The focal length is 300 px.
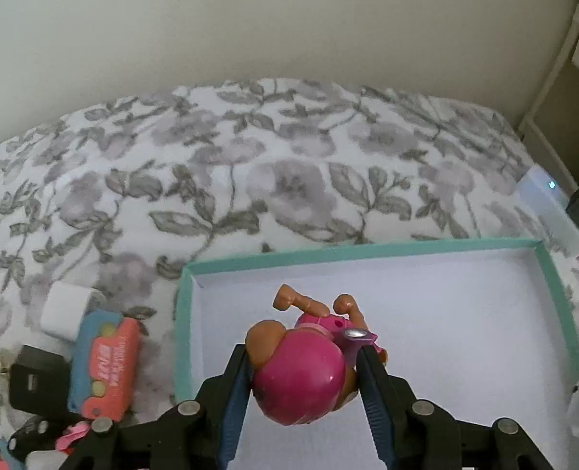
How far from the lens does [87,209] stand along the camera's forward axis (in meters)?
0.24

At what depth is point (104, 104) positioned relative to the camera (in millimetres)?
351

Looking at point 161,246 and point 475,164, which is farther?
point 475,164

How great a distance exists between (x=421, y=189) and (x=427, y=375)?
0.540ft

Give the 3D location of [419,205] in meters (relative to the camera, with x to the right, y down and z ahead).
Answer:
(0.114, -0.029, 0.245)

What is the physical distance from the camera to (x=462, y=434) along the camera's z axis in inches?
2.31

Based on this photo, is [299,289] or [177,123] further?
[177,123]

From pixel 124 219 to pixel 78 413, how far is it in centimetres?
16.3

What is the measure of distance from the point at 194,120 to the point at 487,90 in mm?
465

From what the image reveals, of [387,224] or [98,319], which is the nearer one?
[98,319]

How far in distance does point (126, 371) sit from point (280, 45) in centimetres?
41.8

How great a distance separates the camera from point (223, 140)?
0.938ft

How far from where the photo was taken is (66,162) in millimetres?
284

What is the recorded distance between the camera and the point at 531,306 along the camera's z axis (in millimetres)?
190

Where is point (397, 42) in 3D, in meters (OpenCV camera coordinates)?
(0.150, -0.288, 0.346)

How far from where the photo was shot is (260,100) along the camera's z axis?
1.081ft

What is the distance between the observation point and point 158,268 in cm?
20.6
